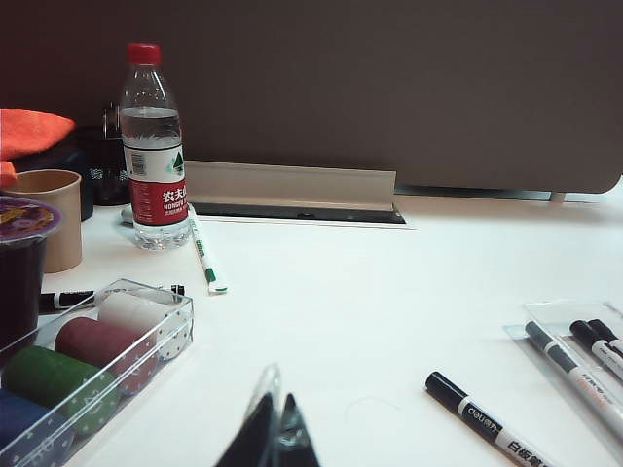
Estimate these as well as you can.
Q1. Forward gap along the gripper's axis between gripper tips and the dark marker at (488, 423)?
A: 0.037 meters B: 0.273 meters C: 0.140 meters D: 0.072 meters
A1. C

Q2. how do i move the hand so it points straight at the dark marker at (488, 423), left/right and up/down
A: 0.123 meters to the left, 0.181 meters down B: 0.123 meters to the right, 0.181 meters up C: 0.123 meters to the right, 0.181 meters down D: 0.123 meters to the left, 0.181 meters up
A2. C

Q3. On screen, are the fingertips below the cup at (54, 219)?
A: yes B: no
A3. A

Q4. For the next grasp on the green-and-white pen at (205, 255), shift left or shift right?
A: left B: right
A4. A

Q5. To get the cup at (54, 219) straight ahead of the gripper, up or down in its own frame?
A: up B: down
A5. B

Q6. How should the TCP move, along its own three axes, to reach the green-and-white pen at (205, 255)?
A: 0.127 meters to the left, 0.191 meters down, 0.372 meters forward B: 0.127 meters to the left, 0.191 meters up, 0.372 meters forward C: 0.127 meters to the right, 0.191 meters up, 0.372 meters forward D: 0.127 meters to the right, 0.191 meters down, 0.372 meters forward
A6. A

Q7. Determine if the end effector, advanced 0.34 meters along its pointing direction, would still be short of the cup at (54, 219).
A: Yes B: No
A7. B

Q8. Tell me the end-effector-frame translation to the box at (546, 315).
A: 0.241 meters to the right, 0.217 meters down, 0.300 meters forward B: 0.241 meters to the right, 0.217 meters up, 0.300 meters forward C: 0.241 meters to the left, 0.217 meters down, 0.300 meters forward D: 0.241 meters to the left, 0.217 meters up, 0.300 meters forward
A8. A

